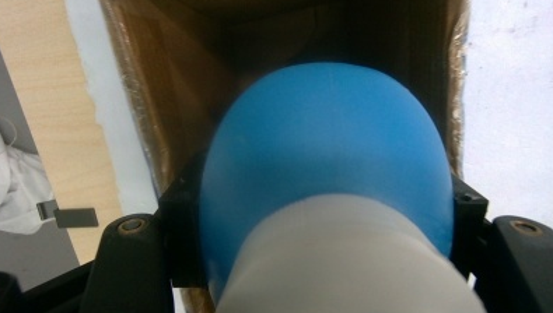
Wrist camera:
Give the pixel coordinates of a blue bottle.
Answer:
column 325, row 179
